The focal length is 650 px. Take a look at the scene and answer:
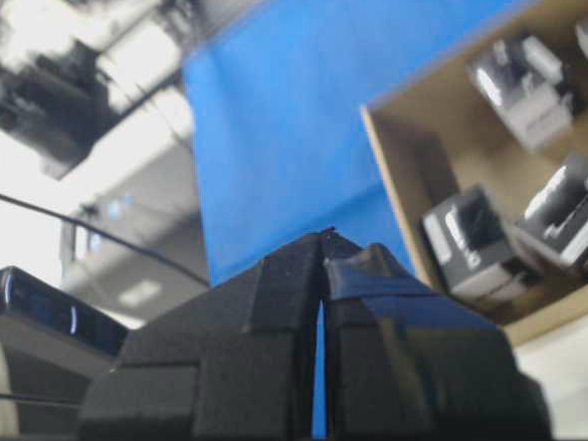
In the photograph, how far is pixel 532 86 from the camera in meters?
0.424

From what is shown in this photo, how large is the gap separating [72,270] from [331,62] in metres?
0.700

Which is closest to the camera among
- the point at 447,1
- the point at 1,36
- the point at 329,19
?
the point at 447,1

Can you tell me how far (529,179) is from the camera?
0.456m

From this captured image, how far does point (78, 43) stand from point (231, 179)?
466 mm

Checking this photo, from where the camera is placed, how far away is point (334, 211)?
0.556 metres

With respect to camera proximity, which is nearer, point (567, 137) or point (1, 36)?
point (567, 137)

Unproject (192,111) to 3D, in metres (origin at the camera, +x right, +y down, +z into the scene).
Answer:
(-0.118, -0.127, 0.761)

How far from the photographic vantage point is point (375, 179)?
54.4cm

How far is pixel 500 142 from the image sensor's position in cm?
48.5

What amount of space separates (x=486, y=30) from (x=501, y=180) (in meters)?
0.105

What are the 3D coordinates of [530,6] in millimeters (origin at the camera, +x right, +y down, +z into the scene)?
(159, -144, 442)

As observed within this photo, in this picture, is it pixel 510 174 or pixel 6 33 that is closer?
pixel 510 174

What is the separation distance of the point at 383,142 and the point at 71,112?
0.581m

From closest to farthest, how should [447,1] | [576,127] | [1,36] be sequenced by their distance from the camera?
[576,127], [447,1], [1,36]

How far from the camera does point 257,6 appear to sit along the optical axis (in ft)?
2.514

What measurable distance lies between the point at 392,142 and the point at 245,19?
352 mm

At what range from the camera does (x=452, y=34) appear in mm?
559

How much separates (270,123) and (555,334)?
38.0cm

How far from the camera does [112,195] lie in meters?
1.215

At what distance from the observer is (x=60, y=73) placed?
3.049 feet

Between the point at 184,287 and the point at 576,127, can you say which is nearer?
the point at 576,127

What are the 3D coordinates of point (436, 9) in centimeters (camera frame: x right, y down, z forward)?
(12.7, -18.8, 58.4)
